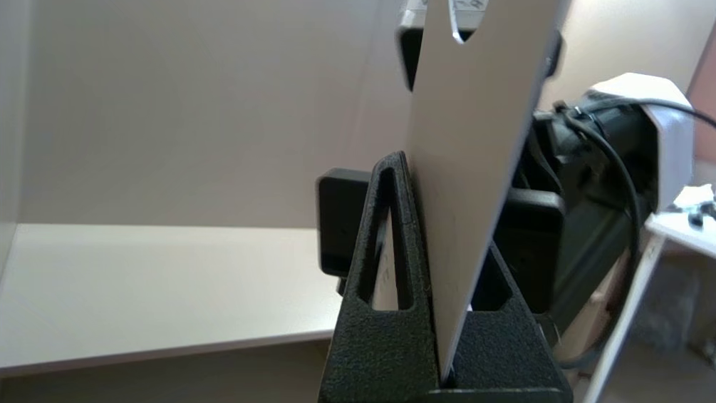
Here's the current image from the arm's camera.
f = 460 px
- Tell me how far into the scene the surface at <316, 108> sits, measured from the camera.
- 1123 mm
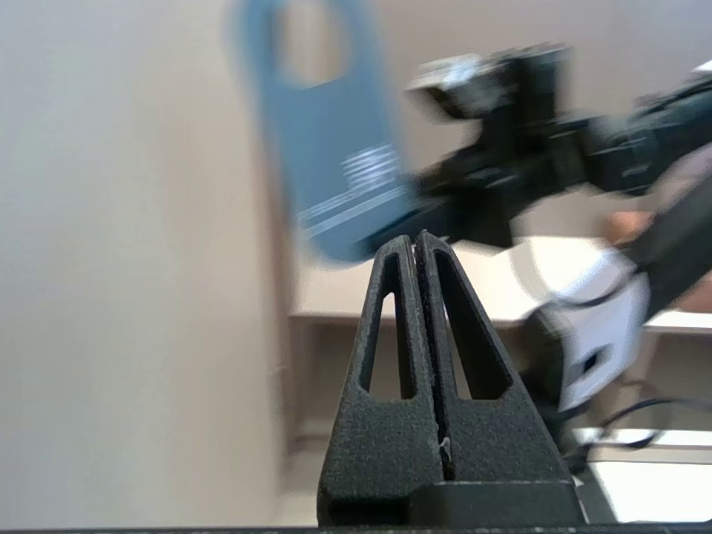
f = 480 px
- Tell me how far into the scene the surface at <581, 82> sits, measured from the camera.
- 1119 mm
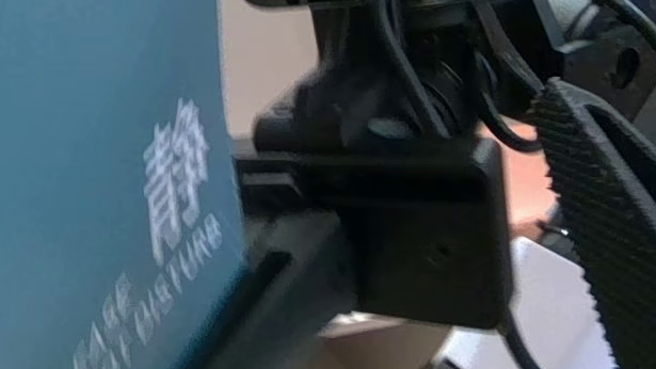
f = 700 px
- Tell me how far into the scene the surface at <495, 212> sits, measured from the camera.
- 181 mm
